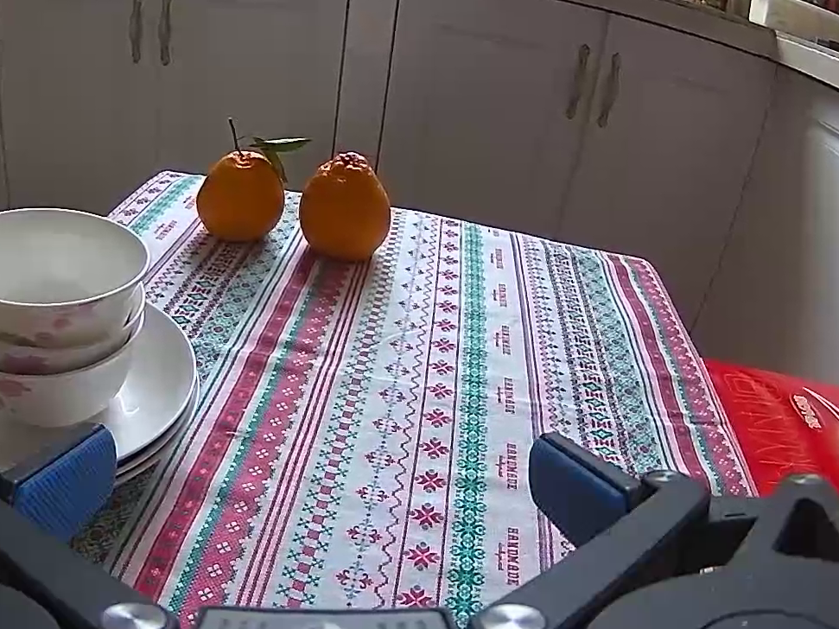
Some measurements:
Estimate the orange @ [344, 209]'s real width, not how big it looks in the image. Measure in meters. Roughly is fine.
0.08 m
What's the camera's distance to the orange @ [344, 209] (meters)? Roughly is fine.
0.54 m
